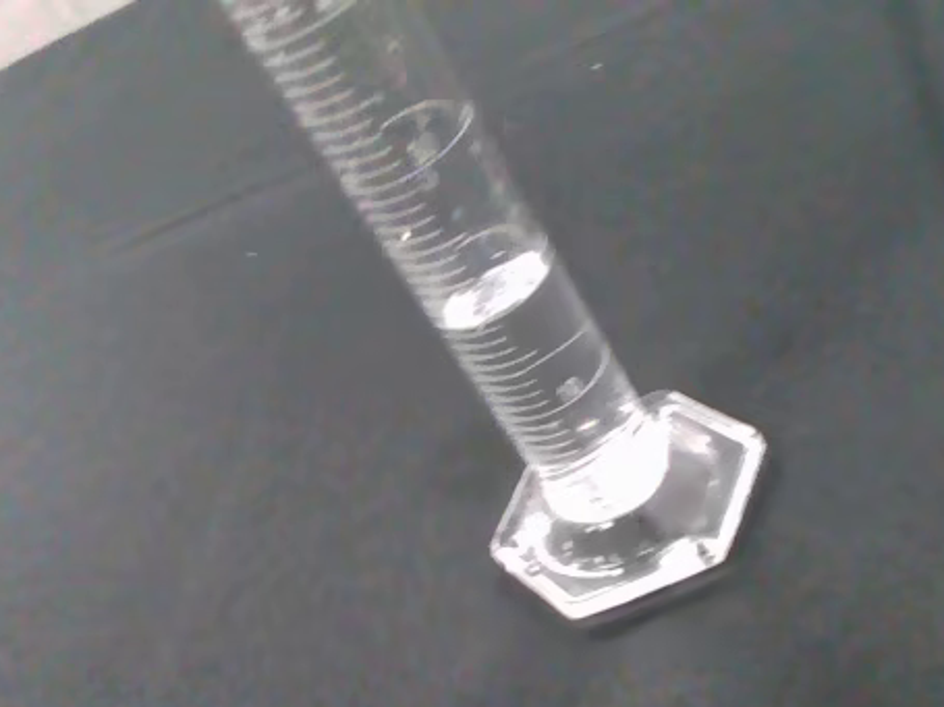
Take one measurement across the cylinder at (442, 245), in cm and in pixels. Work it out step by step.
Physical size ≈ 2.5 cm
Edge pixels: (400, 273), (518, 195)
Size in pixels = √((518 - 400)² + (273 - 195)²) = 141 px
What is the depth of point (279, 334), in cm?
41.3
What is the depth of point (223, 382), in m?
0.408
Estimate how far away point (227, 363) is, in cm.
41.6
